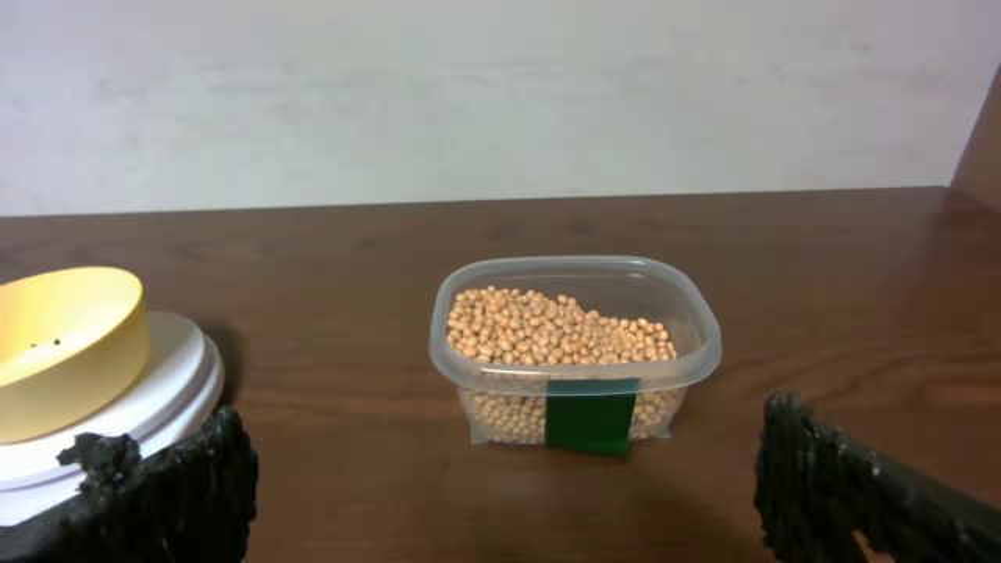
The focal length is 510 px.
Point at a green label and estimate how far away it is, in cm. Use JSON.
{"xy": [588, 415], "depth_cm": 26.6}
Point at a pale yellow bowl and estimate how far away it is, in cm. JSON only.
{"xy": [71, 366], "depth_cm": 24.9}
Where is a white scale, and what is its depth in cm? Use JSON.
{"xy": [161, 408], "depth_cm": 28.4}
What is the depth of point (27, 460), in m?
0.254
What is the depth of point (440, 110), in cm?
54.8
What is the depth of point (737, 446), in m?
0.294
